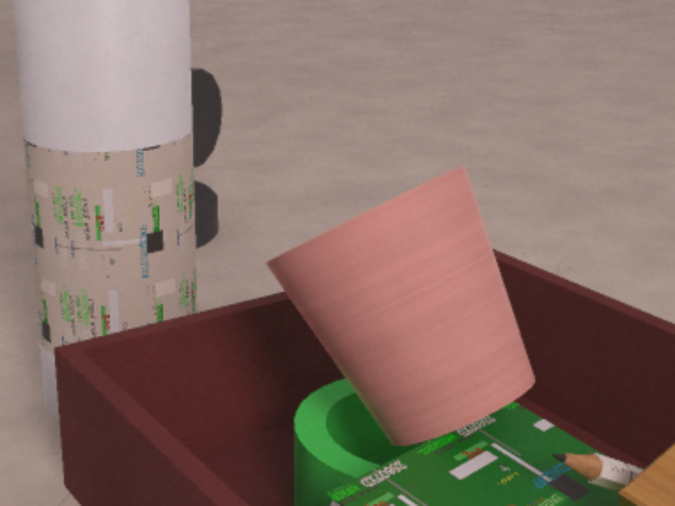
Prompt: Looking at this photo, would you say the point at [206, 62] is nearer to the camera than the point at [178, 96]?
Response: No.

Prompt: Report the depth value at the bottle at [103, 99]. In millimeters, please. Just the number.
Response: 521

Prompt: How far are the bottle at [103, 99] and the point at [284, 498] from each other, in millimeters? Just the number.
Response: 207

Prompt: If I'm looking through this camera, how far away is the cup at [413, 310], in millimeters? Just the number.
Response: 437

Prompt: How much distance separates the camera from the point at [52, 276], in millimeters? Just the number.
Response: 561

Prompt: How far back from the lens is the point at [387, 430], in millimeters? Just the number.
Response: 465

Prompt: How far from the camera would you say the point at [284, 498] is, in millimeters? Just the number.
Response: 530

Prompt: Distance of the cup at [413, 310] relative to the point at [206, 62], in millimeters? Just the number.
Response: 1154

